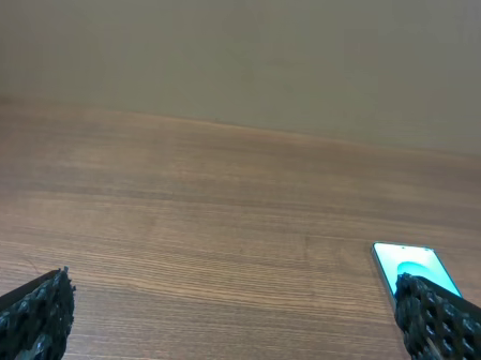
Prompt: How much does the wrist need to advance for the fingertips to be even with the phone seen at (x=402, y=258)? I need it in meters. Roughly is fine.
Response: about 0.22 m

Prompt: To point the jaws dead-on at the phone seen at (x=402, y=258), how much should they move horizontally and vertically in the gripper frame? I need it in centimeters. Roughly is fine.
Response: right 17 cm, down 17 cm

